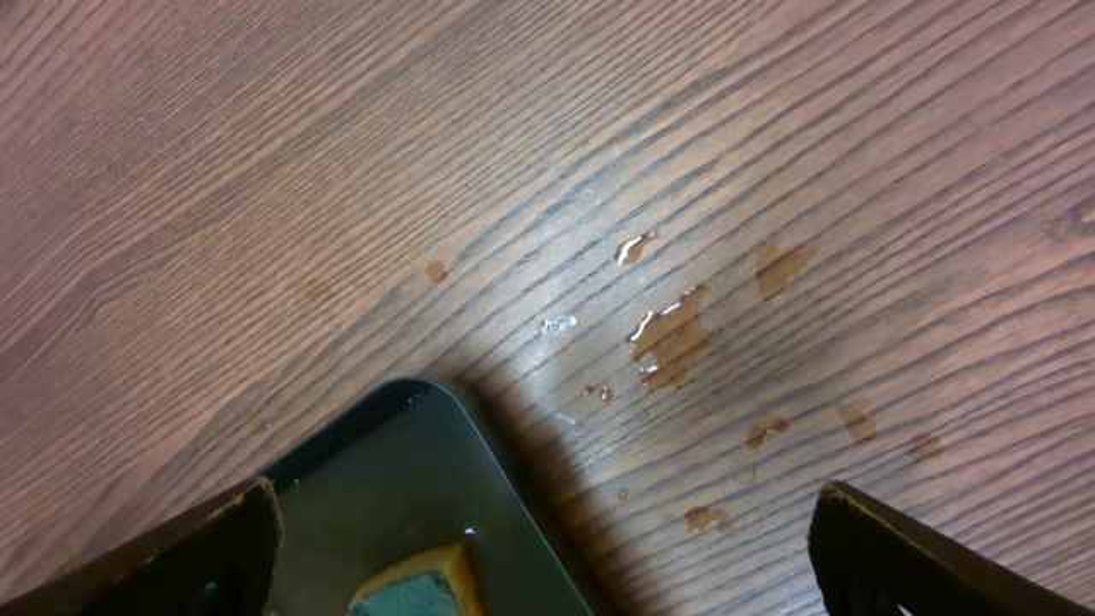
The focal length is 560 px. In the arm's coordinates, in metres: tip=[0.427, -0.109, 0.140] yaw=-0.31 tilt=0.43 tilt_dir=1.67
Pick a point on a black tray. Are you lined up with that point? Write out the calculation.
Black tray: at (401, 479)
Going straight down, the gripper lands at: (606, 376)
Error right in the picture ~ -0.094 m
Error up in the picture ~ -0.051 m
Picture right, in the arm's axes = (cos(yaw), sin(yaw)) = (cos(-0.31), sin(-0.31)) = (0.952, -0.305)
Picture up, in the arm's axes = (-sin(yaw), cos(yaw)) = (0.305, 0.952)
Move = error right * picture right + error up * picture up = -0.094 * (0.952, -0.305) + (-0.051) * (0.305, 0.952) = (-0.105, -0.020) m
Target = tip + move = (0.427, -0.109) + (-0.105, -0.020) = (0.322, -0.129) m
Length of the move = sqrt((-0.105)**2 + (-0.020)**2) = 0.107 m
Lined up (within 0.02 m)? 0.107 >= 0.02, so no
